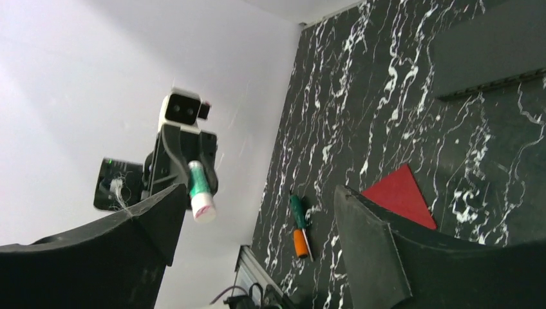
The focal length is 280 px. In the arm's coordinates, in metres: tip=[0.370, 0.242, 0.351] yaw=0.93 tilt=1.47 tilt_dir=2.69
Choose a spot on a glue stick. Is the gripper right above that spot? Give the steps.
Glue stick: pixel (203, 209)
Spot straight below the gripper: (540, 241)
Error right in the picture ≈ -0.106 m
Error up in the picture ≈ 0.018 m
Picture right, in the arm's axes = (cos(yaw), sin(yaw)) = (cos(0.93), sin(0.93)) = (0.598, 0.802)
Picture up, in the arm's axes = (-sin(yaw), cos(yaw)) = (-0.802, 0.598)
Move = error right × picture right + error up × picture up = -0.106 × (0.598, 0.802) + 0.018 × (-0.802, 0.598) = (-0.078, -0.074) m
Target = tip + move = (0.370, 0.242) + (-0.078, -0.074) = (0.292, 0.168) m
Distance to move = √((-0.078)² + (-0.074)²) = 0.108 m
Lined up (within 0.02 m)? 0.108 ≥ 0.02, so no
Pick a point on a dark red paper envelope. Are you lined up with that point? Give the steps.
Dark red paper envelope: pixel (395, 193)
Spot straight below the gripper: (540, 241)
Error right in the picture ≈ -0.156 m
Error up in the picture ≈ 0.103 m
Picture right, in the arm's axes = (cos(yaw), sin(yaw)) = (cos(0.93), sin(0.93)) = (0.598, 0.802)
Picture up, in the arm's axes = (-sin(yaw), cos(yaw)) = (-0.802, 0.598)
Move = error right × picture right + error up × picture up = -0.156 × (0.598, 0.802) + 0.103 × (-0.802, 0.598) = (-0.176, -0.064) m
Target = tip + move = (0.370, 0.242) + (-0.176, -0.064) = (0.194, 0.178) m
Distance to move = √((-0.176)² + (-0.064)²) = 0.187 m
Lined up (within 0.02 m)? 0.187 ≥ 0.02, so no
